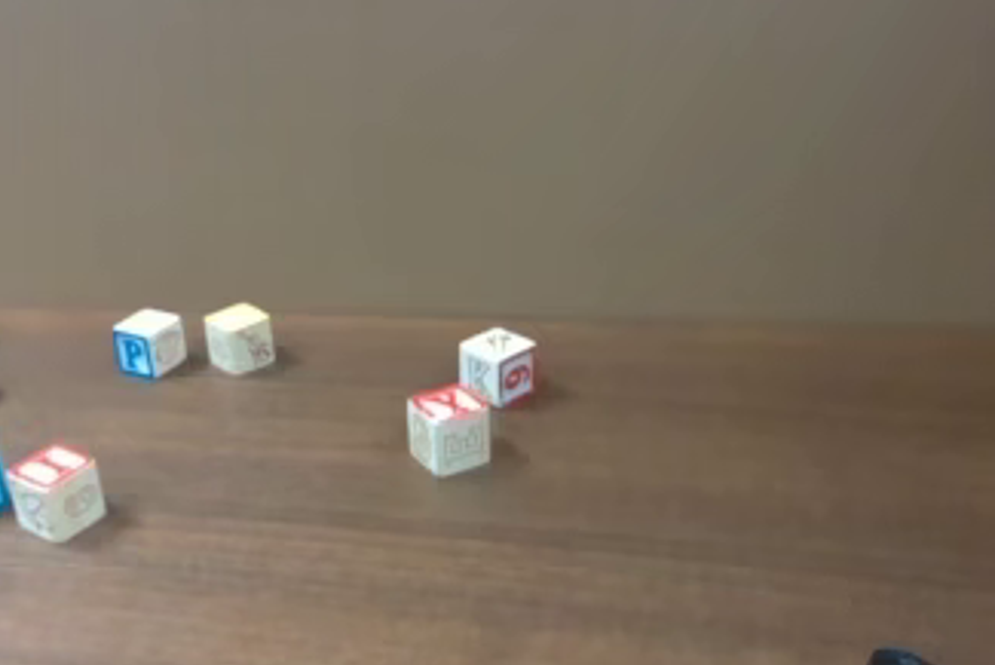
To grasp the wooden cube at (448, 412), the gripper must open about 1.5 inches.
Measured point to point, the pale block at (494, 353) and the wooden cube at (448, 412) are 2.7 inches apart.
